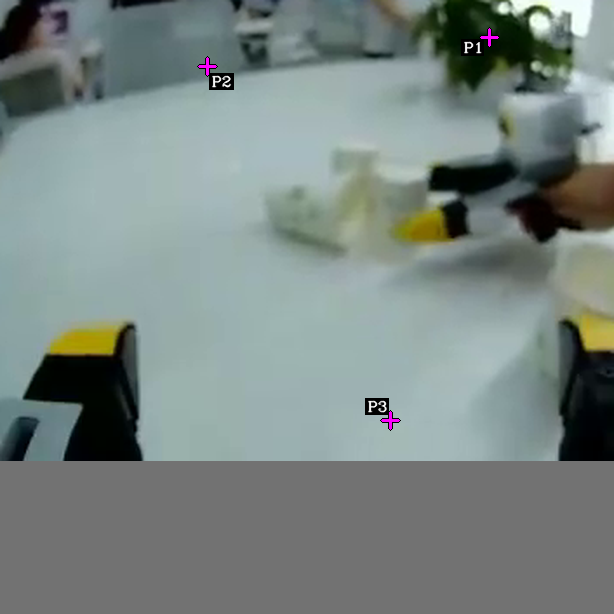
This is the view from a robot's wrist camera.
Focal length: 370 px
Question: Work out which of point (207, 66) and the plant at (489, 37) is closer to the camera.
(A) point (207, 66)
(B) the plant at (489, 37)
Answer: (B) the plant at (489, 37)

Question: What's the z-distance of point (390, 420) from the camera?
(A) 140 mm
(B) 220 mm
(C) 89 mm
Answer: (B) 220 mm

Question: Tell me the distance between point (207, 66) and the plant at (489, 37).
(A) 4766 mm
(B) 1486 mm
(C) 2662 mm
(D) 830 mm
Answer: (D) 830 mm

